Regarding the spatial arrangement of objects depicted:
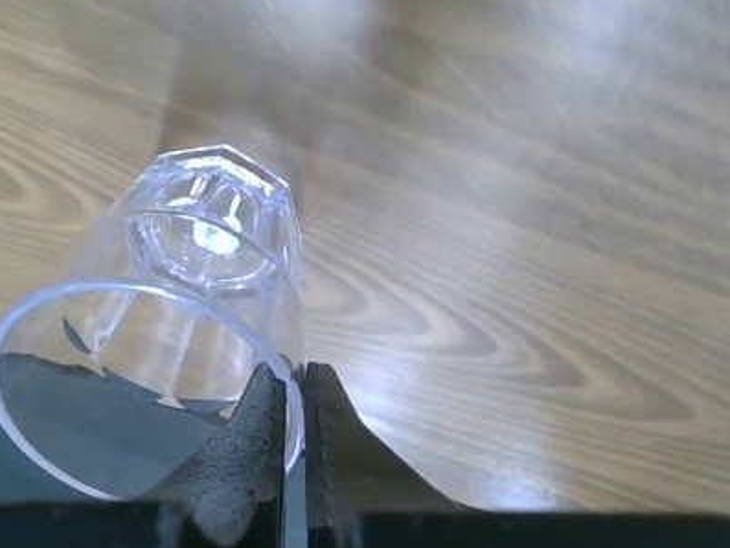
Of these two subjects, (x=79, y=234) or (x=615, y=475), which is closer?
(x=79, y=234)

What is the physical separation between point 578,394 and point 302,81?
133mm

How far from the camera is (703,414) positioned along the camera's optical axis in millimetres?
240

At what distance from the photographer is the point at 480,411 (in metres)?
0.247

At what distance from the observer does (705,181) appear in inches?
7.85

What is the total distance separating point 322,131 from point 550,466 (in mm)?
144

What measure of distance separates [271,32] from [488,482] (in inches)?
6.83

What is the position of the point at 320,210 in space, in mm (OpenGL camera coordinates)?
(-13, 18, -212)

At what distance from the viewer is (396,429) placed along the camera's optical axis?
0.835 feet

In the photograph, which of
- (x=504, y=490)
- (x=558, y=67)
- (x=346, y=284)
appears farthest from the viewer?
(x=504, y=490)

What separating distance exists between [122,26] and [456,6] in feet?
0.285

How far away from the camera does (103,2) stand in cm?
18.7

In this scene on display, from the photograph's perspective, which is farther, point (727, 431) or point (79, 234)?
point (727, 431)

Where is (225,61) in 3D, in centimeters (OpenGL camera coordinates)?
(-3.7, 5.6, -19.3)

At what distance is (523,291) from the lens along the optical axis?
0.222m

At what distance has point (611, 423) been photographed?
9.66 inches

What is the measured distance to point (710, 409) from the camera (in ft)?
0.782
